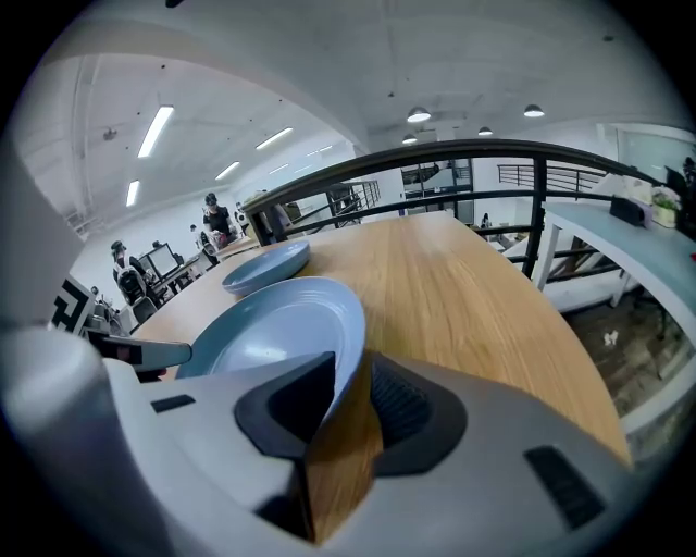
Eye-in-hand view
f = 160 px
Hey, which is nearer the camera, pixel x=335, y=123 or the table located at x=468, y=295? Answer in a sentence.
Between pixel x=335, y=123 and the table located at x=468, y=295, the one that comes first in depth is the table located at x=468, y=295.

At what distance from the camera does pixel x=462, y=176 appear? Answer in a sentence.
The depth of pixel x=462, y=176 is 5.37 meters.

